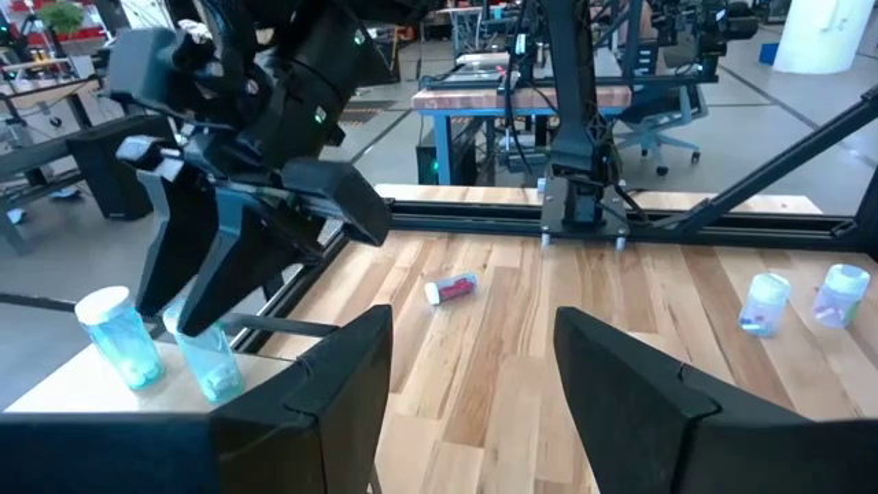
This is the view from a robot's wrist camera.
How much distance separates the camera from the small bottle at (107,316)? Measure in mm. It's 250 millimetres away.
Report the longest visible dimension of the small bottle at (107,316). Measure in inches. About 2.6 inches, I think.
